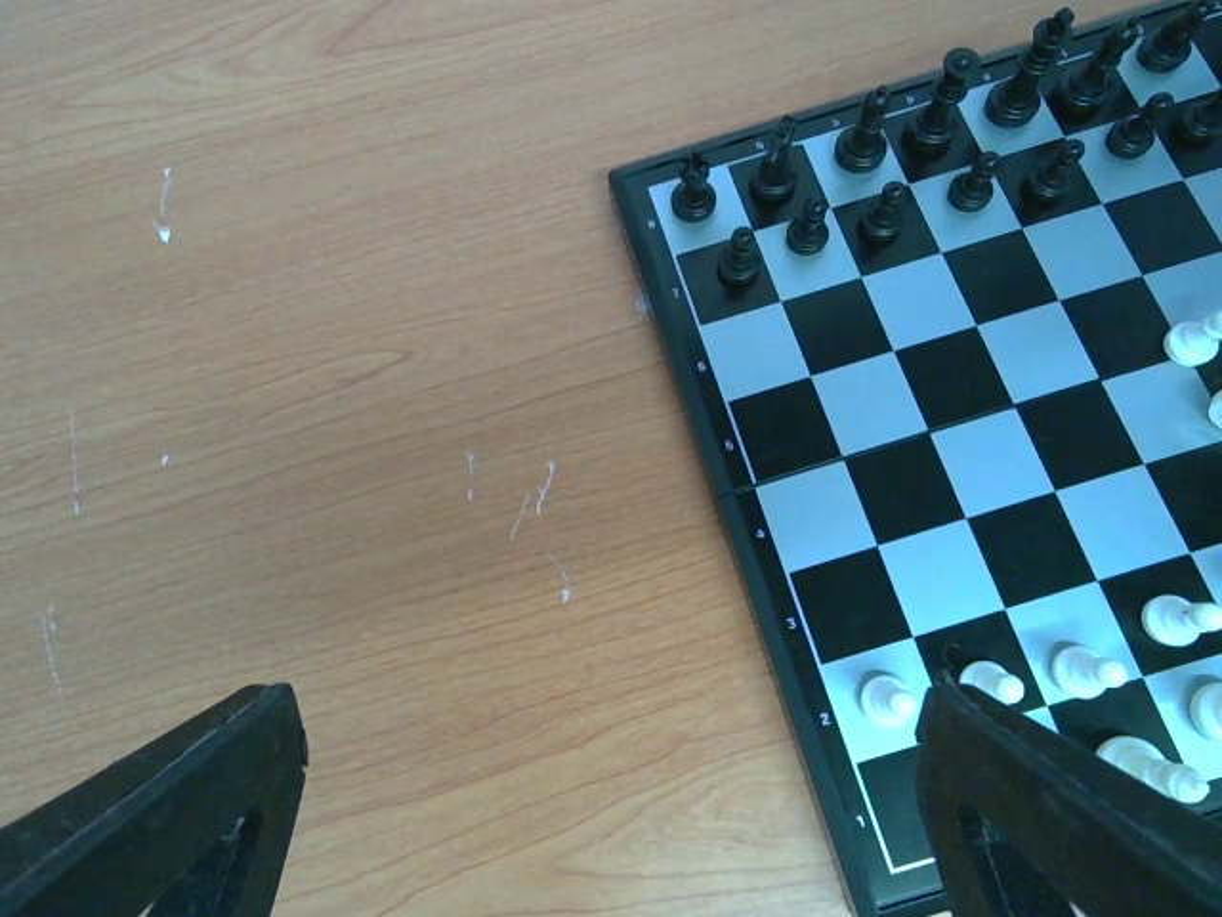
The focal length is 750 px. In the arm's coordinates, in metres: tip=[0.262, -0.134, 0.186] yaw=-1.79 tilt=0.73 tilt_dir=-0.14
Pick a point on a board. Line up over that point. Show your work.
Board: pixel (955, 461)
Going straight down, the gripper lands at: (647, 702)
Offset right in the image ≈ 0.108 m
Offset up in the image ≈ 0.079 m
Image right, in the arm's axes = (cos(yaw), sin(yaw)) = (cos(-1.79), sin(-1.79)) = (-0.217, -0.976)
Image up, in the arm's axes = (-sin(yaw), cos(yaw)) = (0.976, -0.217)
Move = offset right * image right + offset up * image up = 0.108 * (-0.217, -0.976) + 0.079 * (0.976, -0.217) = (0.054, -0.123) m
Target = tip + move = (0.262, -0.134) + (0.054, -0.123) = (0.316, -0.257) m
Distance to move = sqrt(0.054^2 + (-0.123)^2) = 0.134 m
Lined up already (within 0.02 m)? 0.134 >= 0.02, so no
